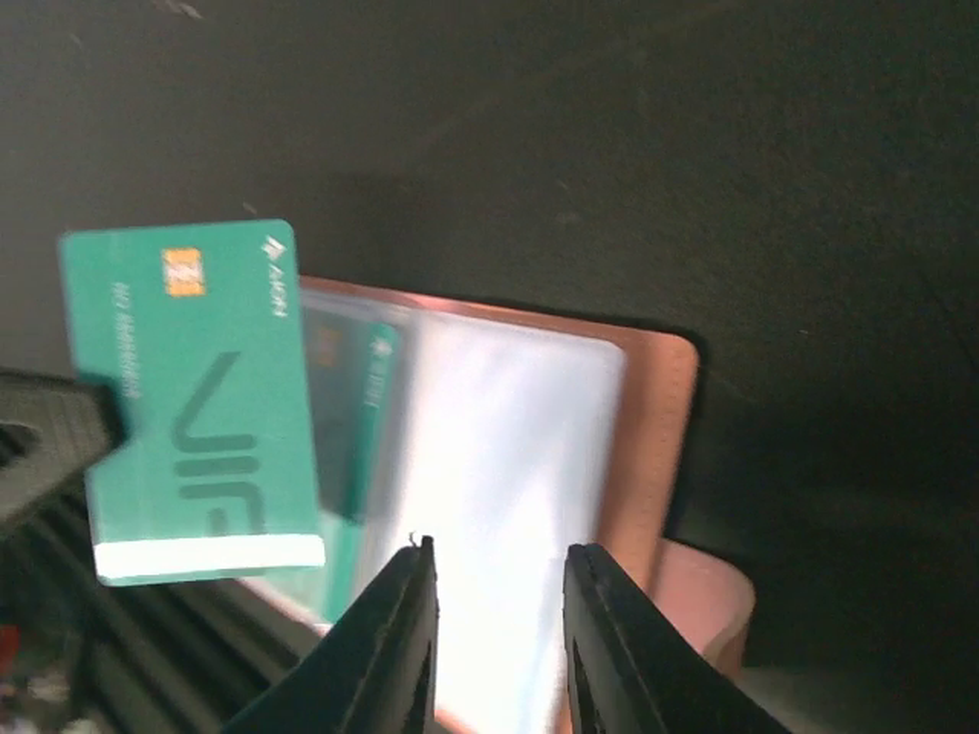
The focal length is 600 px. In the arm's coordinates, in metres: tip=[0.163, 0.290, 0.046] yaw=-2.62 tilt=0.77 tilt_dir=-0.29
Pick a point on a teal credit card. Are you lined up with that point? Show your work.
Teal credit card: at (191, 398)
Going straight down, the gripper lands at: (587, 542)
Gap right in the picture ~ -0.084 m
Gap up in the picture ~ 0.030 m
Picture right, in the arm's axes = (cos(yaw), sin(yaw)) = (cos(-2.62), sin(-2.62)) = (-0.867, -0.498)
Picture up, in the arm's axes = (-sin(yaw), cos(yaw)) = (0.498, -0.867)
Move = gap right * picture right + gap up * picture up = -0.084 * (-0.867, -0.498) + 0.030 * (0.498, -0.867) = (0.088, 0.016) m
New position = tip + move = (0.163, 0.290) + (0.088, 0.016) = (0.251, 0.306) m
Length of the move = sqrt(0.088**2 + 0.016**2) = 0.089 m
Lined up (within 0.02 m)? 0.089 >= 0.02, so no
